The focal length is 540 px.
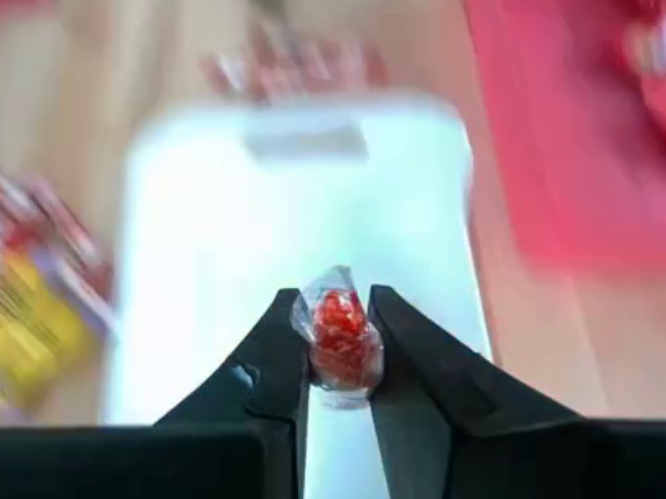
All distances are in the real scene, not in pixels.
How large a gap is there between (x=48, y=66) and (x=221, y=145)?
0.198m

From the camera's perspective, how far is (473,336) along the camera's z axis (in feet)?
0.720

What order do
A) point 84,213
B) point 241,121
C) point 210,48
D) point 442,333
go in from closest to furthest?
point 442,333, point 241,121, point 84,213, point 210,48

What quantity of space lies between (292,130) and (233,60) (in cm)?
14.6

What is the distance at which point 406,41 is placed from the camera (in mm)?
356

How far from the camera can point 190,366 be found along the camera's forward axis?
0.256 meters

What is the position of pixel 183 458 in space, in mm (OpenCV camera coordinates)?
(-10, 14, 35)

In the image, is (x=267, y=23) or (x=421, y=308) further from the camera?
(x=267, y=23)

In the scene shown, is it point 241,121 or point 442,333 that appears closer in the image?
point 442,333

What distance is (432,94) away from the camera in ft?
1.101

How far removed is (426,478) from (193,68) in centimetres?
33.1

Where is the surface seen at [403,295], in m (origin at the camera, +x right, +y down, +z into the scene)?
(0.035, 0.023, 0.274)

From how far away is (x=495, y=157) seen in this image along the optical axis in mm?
315

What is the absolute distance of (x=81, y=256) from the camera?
279mm

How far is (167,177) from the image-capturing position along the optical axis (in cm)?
23.4

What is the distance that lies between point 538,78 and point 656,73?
64 millimetres

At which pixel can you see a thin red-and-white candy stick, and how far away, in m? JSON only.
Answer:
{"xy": [338, 335], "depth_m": 0.088}

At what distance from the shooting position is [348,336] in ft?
0.290
